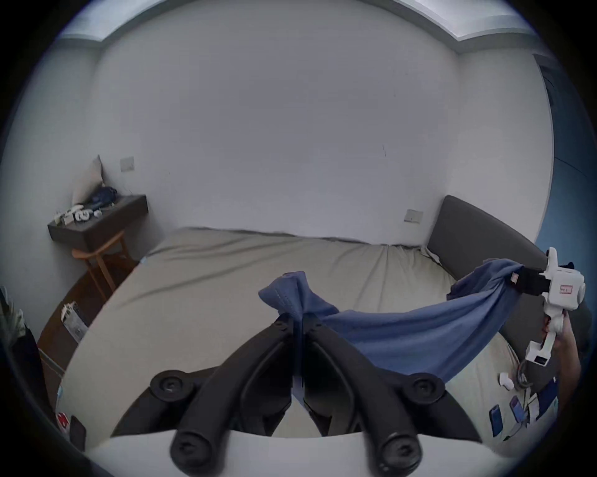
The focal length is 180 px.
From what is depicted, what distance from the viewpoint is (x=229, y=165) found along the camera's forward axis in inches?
36.93

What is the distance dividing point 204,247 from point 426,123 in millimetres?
1642

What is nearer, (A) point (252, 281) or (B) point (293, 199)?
(A) point (252, 281)

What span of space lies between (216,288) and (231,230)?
1.811ft

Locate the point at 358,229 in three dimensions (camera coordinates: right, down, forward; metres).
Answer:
(0.421, -0.069, 1.190)

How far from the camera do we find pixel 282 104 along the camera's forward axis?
0.79 meters

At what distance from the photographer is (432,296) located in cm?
74.9

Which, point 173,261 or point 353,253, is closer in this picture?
point 173,261

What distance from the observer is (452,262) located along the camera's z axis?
0.96 meters

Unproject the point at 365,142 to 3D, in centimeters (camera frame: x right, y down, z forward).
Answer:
(40.0, -58.1, 91.1)

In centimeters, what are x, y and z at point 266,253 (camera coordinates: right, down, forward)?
(-17.6, 8.0, 95.5)

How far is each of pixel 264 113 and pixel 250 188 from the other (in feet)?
1.50

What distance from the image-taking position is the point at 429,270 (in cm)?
98.1

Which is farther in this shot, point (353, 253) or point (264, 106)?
point (353, 253)

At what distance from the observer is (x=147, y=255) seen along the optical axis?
0.76 m

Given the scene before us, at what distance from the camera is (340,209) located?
1115 mm

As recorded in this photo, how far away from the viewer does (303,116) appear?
83.3cm

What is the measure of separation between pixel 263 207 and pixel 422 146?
116.2 centimetres

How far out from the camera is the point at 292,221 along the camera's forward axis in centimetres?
113.8

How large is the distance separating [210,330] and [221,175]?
0.85 m

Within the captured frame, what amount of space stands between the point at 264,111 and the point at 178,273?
956 millimetres
